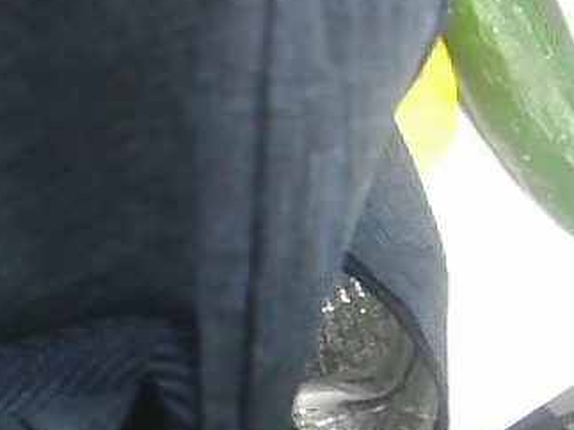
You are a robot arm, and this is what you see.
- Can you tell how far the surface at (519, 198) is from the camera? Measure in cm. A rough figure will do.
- about 37 centimeters
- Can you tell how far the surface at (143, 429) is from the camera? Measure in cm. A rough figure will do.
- about 10 centimeters
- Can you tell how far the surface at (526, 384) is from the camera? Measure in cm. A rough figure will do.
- about 37 centimeters
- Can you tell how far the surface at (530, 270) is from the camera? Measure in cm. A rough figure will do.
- about 37 centimeters
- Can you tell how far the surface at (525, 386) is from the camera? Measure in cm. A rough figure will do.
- about 37 centimeters
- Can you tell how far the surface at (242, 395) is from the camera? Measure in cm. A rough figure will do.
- about 10 centimeters
